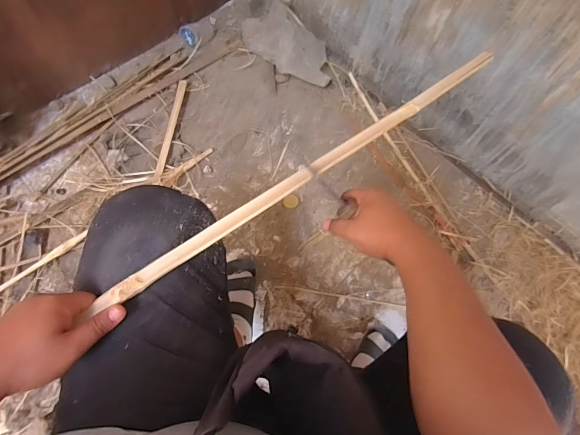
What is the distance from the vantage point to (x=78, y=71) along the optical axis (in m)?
0.968

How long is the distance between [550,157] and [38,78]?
1275 millimetres

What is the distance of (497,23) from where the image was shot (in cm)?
68.2

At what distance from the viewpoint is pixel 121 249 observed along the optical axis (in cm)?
39.9

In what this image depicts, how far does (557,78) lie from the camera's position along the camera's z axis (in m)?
0.667

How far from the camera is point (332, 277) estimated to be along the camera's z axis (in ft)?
2.721

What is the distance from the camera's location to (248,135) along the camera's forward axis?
97.1 centimetres

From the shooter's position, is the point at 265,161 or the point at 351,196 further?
the point at 265,161

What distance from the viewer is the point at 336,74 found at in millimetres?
1067

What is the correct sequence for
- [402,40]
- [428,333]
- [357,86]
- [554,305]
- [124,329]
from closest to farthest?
[428,333] < [124,329] < [554,305] < [402,40] < [357,86]

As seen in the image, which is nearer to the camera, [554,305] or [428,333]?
[428,333]

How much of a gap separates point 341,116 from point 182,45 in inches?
21.04

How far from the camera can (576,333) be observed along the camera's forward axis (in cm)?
77.0

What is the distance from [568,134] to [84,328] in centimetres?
91.1

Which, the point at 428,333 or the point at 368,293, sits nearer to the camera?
the point at 428,333

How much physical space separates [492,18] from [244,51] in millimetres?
675

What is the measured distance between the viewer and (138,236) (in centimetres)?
40.7

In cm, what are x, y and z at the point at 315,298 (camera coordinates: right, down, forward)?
(6.0, 18.9, 80.9)

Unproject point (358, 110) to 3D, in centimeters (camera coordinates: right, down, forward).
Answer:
(20.0, -31.0, 100.6)

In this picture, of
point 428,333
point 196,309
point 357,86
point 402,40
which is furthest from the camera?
point 357,86

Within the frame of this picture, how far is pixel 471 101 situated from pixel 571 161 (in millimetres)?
248

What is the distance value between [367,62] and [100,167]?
784 mm

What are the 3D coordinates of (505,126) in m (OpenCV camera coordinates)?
(0.501, -0.212, 0.806)
